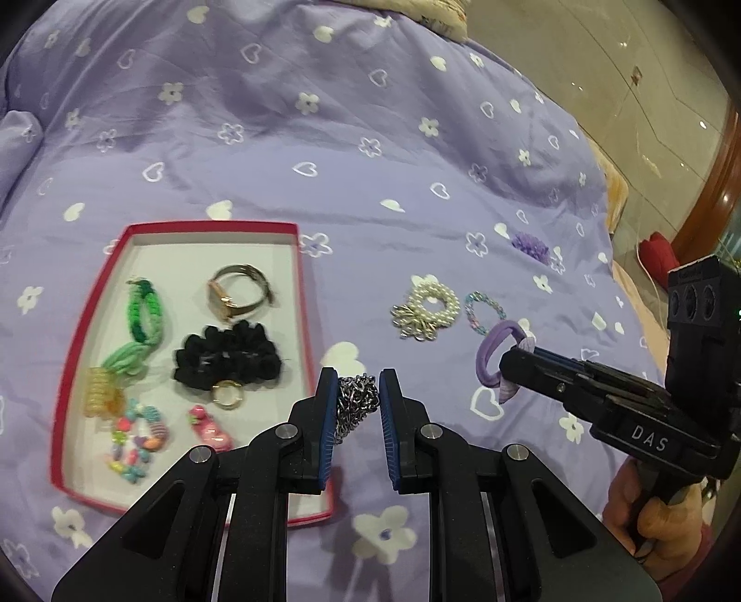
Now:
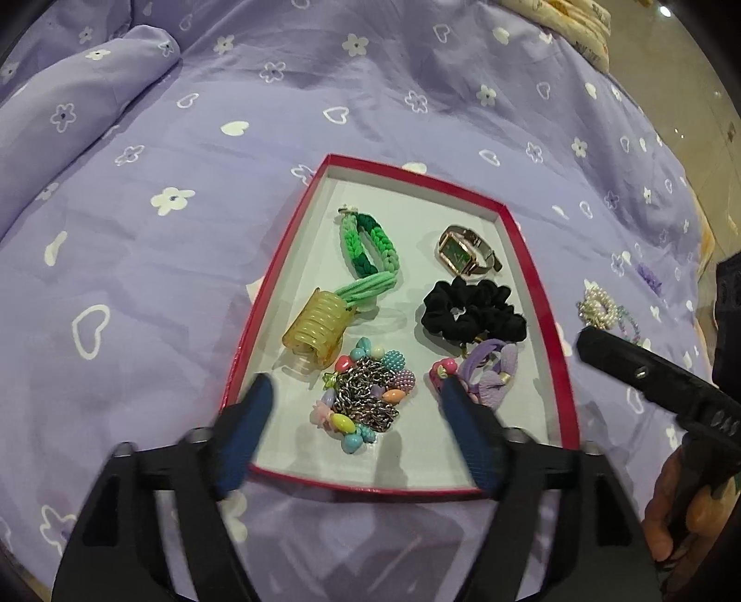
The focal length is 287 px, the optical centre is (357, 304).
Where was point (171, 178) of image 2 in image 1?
[28, 278]
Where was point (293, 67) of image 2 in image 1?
[120, 132]
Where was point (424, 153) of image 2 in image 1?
[231, 188]
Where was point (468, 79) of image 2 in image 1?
[284, 92]
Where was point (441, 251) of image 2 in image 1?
[209, 299]
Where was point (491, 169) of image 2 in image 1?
[307, 182]
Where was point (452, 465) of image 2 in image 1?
hidden
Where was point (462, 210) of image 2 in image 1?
[254, 242]
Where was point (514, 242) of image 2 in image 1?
[296, 266]
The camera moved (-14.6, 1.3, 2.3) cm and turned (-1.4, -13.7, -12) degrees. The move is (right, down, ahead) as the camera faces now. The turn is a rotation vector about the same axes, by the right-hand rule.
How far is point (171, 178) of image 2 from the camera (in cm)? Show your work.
Same point in image 1: (28, 278)
Lens distortion: too large to triangulate
Depth by eye ~ 22.9 cm
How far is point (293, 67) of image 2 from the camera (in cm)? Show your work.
Same point in image 1: (120, 132)
Lens distortion: too large to triangulate
Depth by eye ~ 32.9 cm
